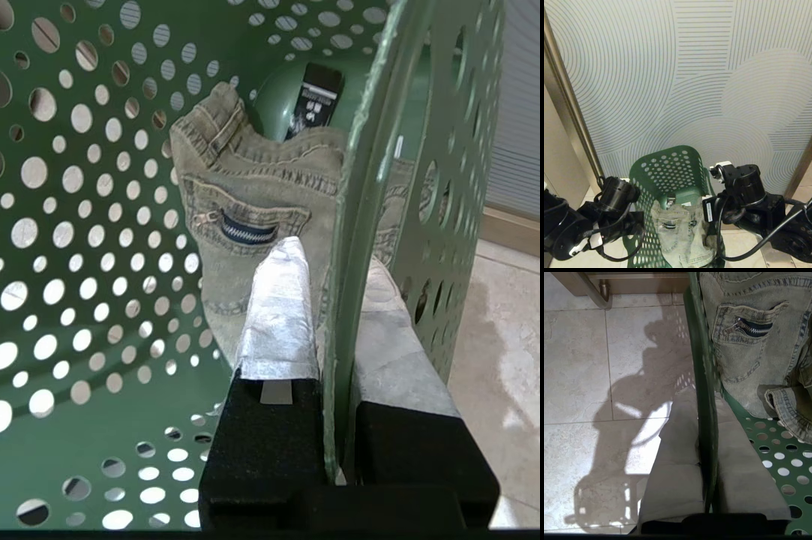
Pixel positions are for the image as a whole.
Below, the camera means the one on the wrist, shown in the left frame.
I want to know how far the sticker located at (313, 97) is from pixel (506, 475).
Approx. 62.1cm.
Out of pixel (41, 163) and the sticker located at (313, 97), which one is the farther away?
The sticker located at (313, 97).
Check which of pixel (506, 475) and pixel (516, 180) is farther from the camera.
Pixel (506, 475).
